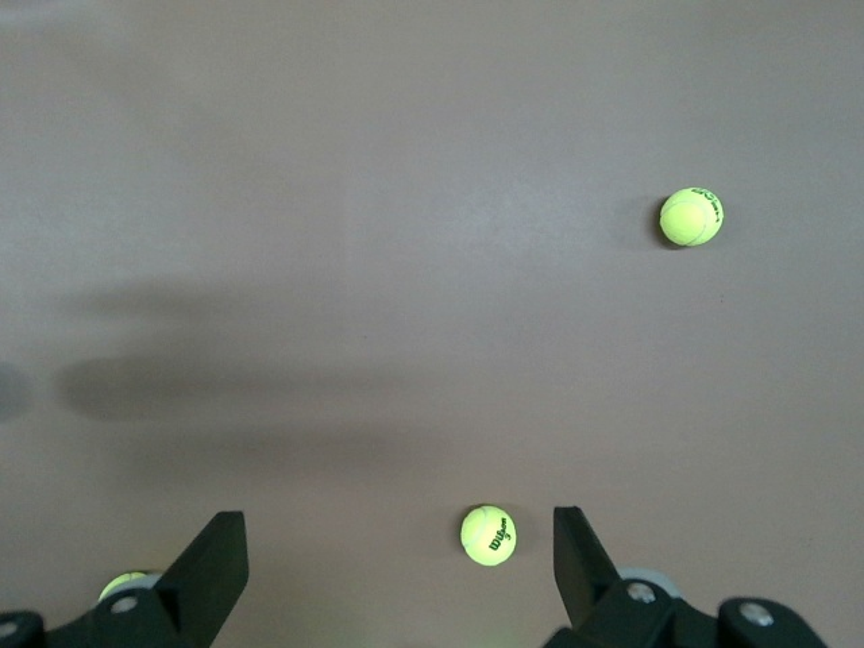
### What would you say the width of the ball near (488, 527) is? (Unit: millimetres) Return JSON.
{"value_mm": 69}

